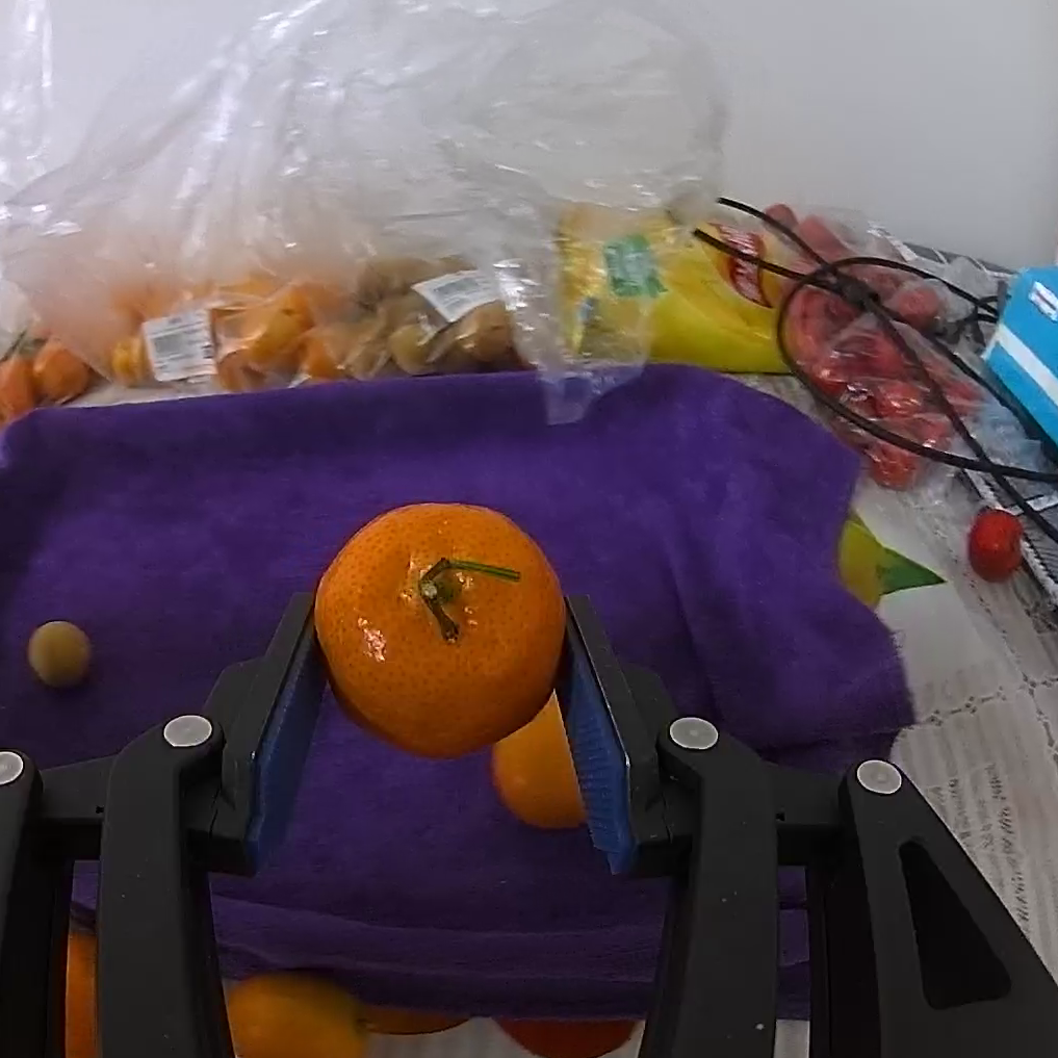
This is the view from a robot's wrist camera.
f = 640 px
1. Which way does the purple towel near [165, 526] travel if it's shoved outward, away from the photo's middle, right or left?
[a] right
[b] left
[b] left
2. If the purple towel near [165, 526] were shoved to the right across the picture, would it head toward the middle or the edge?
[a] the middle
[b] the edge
[a] the middle
